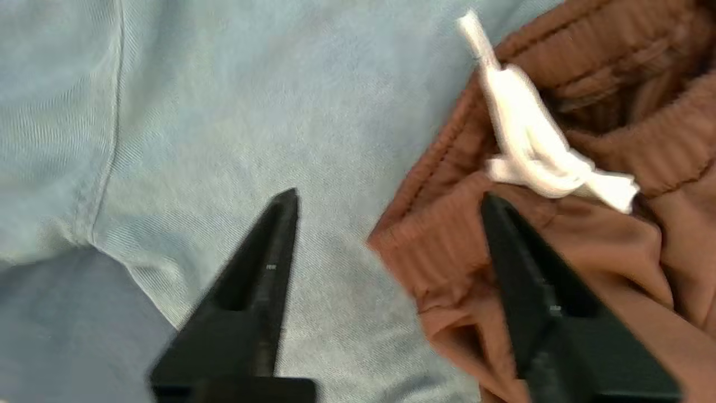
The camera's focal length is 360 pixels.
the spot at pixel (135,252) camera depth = 172 millimeters
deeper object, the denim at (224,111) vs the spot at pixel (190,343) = the denim at (224,111)
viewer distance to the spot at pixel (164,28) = 144 millimeters
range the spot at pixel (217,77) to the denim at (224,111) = 14 millimeters
